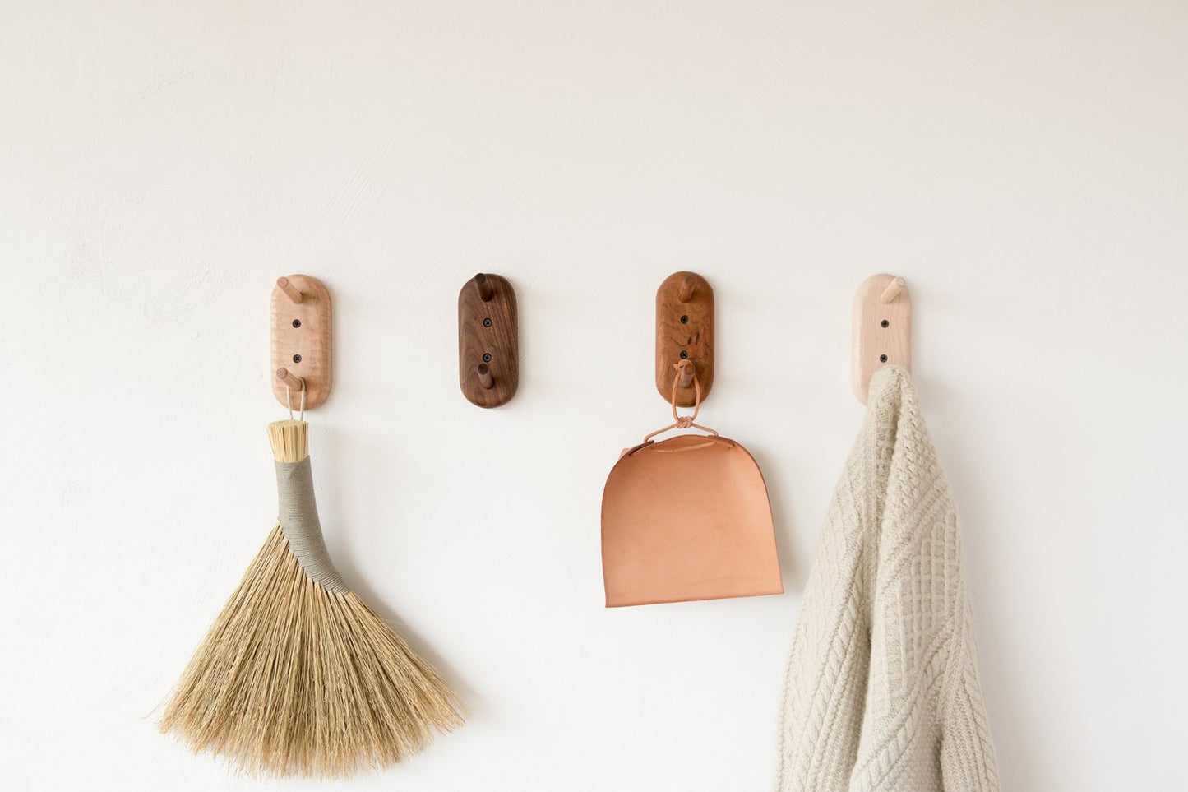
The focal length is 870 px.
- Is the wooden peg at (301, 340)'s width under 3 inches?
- yep
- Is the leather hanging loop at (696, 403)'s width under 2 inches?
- yep
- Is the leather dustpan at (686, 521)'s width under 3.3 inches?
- nope
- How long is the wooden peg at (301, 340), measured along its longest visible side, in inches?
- 4.5 inches
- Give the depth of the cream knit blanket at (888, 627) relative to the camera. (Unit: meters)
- 0.678 meters
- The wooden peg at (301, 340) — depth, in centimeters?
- 75.0 centimeters
